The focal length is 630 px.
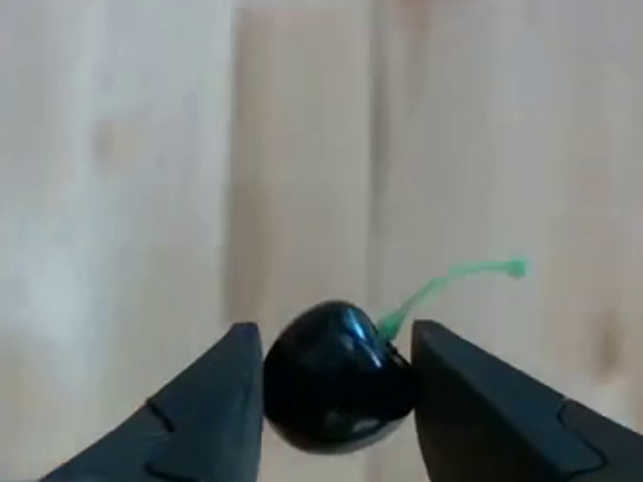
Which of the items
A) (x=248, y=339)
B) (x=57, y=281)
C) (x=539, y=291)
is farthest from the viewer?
(x=539, y=291)

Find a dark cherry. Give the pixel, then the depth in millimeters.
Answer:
[337, 376], 100 millimeters

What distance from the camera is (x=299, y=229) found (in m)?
0.186

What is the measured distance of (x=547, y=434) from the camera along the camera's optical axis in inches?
2.74

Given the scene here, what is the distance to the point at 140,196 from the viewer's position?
0.174 m

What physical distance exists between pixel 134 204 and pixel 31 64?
47 millimetres

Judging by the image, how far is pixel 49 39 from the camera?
17.0 centimetres

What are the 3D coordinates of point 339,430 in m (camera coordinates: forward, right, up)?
(0.100, 0.003, -0.030)

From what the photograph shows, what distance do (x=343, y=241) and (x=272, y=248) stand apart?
0.86 inches

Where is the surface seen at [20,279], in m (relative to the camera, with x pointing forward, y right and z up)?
(0.163, -0.080, -0.010)

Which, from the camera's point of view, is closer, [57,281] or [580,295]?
[57,281]

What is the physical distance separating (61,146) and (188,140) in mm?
35

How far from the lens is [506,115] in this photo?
209mm

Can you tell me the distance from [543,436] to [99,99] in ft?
0.482

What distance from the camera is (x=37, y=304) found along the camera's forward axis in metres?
0.164

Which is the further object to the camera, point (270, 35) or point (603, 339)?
point (603, 339)

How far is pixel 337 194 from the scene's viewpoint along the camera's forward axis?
0.190m

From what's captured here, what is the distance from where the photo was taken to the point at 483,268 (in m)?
0.202
